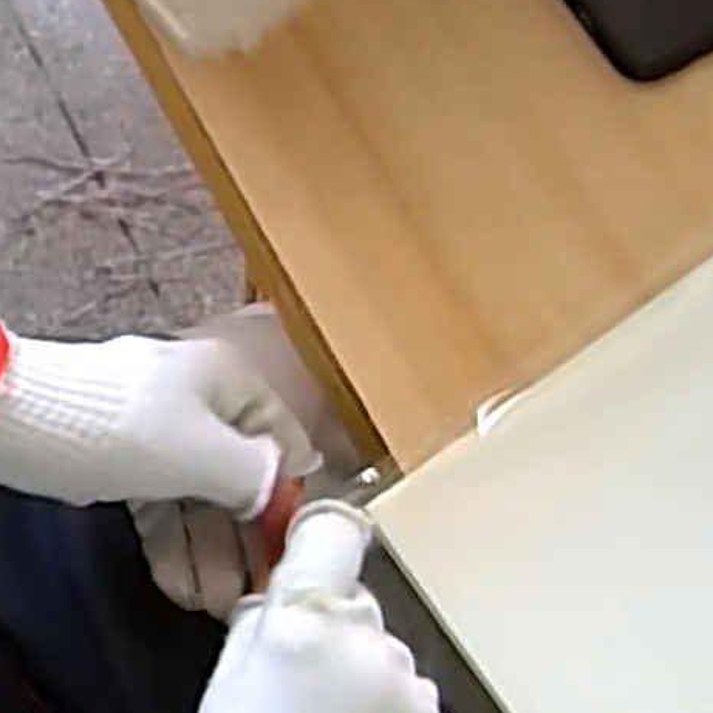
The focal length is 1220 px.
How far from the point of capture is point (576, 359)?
47.0cm

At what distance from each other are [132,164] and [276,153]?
860 millimetres

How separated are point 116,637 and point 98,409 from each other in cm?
14.0

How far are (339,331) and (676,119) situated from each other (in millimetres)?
169

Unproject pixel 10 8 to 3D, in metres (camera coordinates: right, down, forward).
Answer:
(-0.412, -0.413, 1.400)

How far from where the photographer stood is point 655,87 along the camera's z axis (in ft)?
1.690

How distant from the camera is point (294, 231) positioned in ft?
1.586

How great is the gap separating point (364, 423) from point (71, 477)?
11.5 centimetres

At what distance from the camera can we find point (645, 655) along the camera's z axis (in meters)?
0.425

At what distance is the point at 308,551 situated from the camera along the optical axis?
1.299 feet

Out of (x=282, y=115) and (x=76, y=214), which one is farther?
(x=76, y=214)

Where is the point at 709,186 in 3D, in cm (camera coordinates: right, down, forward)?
(14.1, -6.9, 49.7)

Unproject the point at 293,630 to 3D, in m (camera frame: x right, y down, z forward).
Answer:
(-0.019, 0.081, 0.373)

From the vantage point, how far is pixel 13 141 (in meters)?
1.334

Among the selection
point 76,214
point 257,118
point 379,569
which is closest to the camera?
point 379,569

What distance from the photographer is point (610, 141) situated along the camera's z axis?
19.95 inches

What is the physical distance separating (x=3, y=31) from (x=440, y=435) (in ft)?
3.614

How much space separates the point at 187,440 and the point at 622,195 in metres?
0.209

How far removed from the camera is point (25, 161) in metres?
1.325

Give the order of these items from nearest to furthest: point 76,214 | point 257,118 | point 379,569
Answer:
1. point 379,569
2. point 257,118
3. point 76,214

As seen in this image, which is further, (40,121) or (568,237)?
(40,121)

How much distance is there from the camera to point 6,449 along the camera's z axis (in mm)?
395
